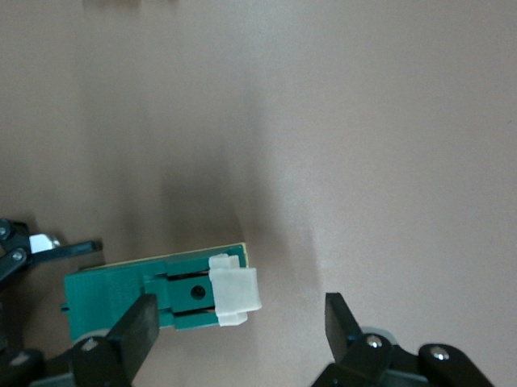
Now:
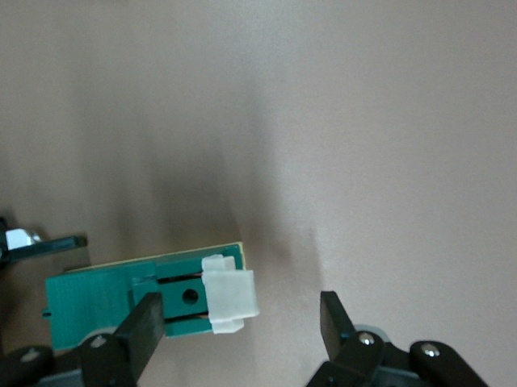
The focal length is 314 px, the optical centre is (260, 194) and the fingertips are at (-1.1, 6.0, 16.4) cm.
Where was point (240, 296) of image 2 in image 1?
[244, 291]
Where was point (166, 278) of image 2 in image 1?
[175, 275]
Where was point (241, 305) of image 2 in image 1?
[245, 300]
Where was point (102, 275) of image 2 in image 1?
[116, 273]
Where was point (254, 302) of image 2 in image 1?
[257, 297]
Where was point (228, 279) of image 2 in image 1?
[233, 276]
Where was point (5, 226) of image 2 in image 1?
[27, 232]
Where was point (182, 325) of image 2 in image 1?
[190, 319]
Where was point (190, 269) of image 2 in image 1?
[198, 267]
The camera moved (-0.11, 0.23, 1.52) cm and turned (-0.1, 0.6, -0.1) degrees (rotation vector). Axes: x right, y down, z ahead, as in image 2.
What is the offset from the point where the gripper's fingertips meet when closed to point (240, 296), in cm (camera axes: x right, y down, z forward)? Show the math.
In image 1: (244, 291)
Lens distortion: small
With the camera's turn undone = (244, 291) rotated by (0.1, -0.6, 0.1) degrees = (241, 290)
Parallax in y = 290 - 296 = -6 px, too small to triangulate
Estimated depth ≈ 15.8 cm
Right of the camera = (x - centre x) * depth / focal length = (240 - 260) * 15.8 / 314 = -1.0 cm
Down from the camera = (y - centre y) * depth / focal length = (296 - 194) * 15.8 / 314 = 5.1 cm
From the fingertips = (right, down, depth) - fingertips = (-1.0, 5.1, 15.8) - (-1.1, 6.0, 16.4) = (0.1, -0.9, -0.6) cm
Between the fingers? yes
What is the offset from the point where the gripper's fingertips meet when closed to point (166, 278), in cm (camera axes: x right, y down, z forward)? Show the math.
In image 1: (175, 275)
Lens distortion: small
With the camera's turn undone = (175, 275) rotated by (0.1, -0.6, 0.1) degrees = (171, 274)
Parallax in x = 171 - 166 = 5 px, too small to triangulate
Estimated depth ≈ 17.8 cm
Right of the camera = (x - centre x) * depth / focal length = (166 - 260) * 17.8 / 314 = -5.3 cm
Down from the camera = (y - centre y) * depth / focal length = (278 - 194) * 17.8 / 314 = 4.8 cm
From the fingertips = (right, down, depth) - fingertips = (-5.3, 4.8, 17.8) - (-1.1, 6.0, 16.4) = (-4.2, -1.2, 1.4) cm
Between the fingers? no
